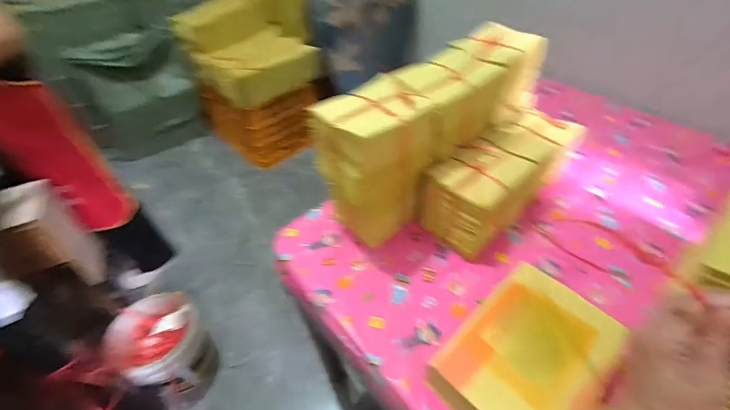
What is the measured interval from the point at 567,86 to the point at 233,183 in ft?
5.286

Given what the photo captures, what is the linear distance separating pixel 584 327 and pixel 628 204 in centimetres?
38.0

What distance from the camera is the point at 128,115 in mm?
2052

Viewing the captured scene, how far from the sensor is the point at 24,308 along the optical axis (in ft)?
2.073

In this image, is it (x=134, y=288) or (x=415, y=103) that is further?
(x=134, y=288)

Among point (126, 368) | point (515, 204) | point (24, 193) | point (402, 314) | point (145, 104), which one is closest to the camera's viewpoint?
point (402, 314)

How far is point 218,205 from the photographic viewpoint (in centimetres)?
183.8

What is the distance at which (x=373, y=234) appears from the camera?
2.085 ft

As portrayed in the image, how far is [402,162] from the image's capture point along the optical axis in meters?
0.563

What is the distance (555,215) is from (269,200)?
143.2cm

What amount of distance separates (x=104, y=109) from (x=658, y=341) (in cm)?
254.7

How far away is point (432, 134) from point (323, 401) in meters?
1.046

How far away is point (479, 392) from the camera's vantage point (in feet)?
1.343

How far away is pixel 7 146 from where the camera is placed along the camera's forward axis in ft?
3.264

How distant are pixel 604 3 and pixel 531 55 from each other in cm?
33.4

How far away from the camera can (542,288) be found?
0.501 metres

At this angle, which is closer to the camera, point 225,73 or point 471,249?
point 471,249

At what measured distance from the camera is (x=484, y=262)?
0.605 m

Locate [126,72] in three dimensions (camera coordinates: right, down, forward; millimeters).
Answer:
(-1303, -723, 1875)

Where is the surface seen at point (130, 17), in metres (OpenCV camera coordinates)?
(-1.402, -1.124, 2.049)

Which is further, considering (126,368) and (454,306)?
(126,368)

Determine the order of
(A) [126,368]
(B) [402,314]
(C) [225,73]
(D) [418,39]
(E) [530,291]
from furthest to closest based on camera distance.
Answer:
(C) [225,73], (D) [418,39], (A) [126,368], (B) [402,314], (E) [530,291]

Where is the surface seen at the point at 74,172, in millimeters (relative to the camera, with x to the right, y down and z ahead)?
(-910, -102, 1074)
